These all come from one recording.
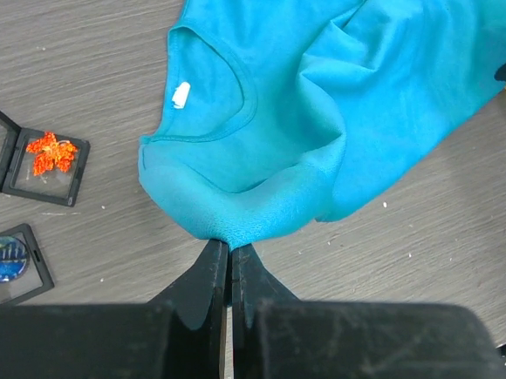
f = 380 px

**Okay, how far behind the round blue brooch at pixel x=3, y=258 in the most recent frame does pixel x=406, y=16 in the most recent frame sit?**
About 8.2 centimetres.

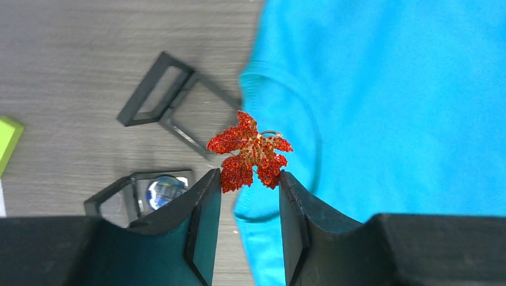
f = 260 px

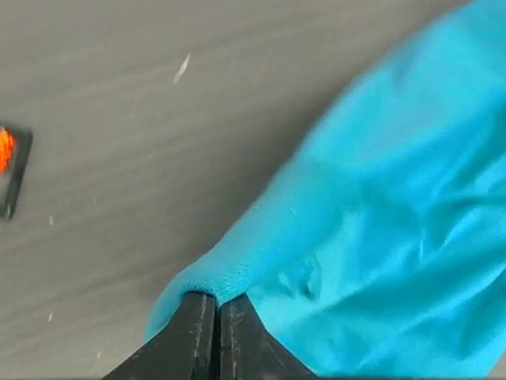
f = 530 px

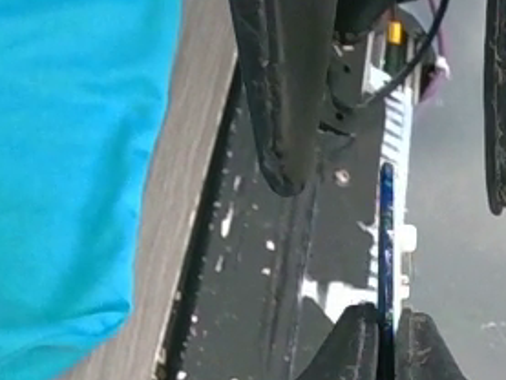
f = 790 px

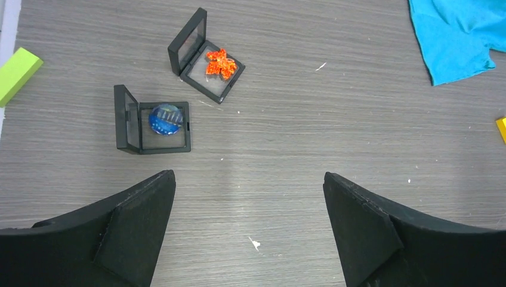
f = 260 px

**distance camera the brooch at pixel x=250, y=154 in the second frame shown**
About 14.1 centimetres.

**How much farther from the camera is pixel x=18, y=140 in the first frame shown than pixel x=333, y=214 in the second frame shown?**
28.2 centimetres.

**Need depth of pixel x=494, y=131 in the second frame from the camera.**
About 28.4 centimetres.

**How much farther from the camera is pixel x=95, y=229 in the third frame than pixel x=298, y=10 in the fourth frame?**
23.6 centimetres.

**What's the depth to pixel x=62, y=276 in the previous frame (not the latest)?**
About 39.4 centimetres.

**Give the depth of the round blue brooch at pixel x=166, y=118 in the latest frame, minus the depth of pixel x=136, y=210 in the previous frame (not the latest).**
-8.0 centimetres.

